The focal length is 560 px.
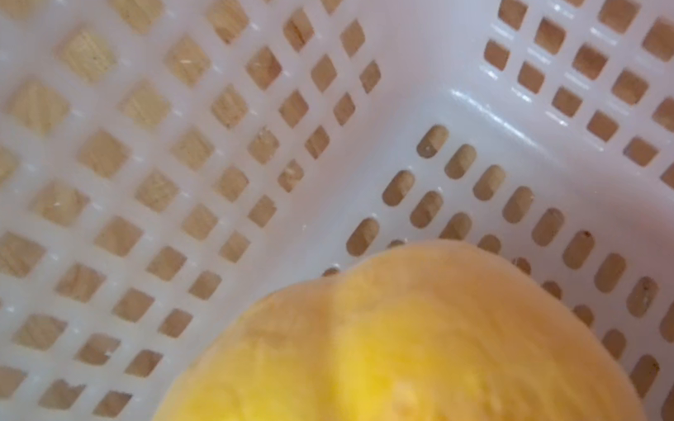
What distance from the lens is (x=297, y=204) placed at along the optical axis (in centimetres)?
14.3

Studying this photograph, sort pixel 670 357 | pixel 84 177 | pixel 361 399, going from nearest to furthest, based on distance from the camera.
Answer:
pixel 361 399 < pixel 84 177 < pixel 670 357

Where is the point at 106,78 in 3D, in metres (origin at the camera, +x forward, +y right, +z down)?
(0.092, -0.035, -0.019)

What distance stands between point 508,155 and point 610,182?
2.7cm

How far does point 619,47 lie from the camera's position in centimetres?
10.9

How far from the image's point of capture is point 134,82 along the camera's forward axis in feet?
0.311

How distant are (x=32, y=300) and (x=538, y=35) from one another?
0.367 feet

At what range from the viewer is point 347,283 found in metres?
0.083

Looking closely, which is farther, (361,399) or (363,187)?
(363,187)

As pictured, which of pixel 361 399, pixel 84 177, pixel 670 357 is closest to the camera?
pixel 361 399

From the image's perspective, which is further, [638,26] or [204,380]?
[638,26]

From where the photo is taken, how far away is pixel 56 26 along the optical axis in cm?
8.4

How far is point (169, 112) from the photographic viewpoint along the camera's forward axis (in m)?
0.104

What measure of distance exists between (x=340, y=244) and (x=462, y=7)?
0.063m

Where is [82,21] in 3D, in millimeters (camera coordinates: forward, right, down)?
(86, -36, -25)

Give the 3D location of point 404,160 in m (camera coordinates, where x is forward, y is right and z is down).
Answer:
(0.150, 0.019, -0.013)

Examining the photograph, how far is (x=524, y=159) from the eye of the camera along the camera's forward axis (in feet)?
0.473

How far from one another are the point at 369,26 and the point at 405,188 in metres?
0.042

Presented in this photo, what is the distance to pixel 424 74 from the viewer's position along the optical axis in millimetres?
146

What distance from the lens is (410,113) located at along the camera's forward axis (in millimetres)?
150

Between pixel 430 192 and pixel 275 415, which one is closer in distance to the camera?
pixel 275 415

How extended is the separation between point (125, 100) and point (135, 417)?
0.076 m
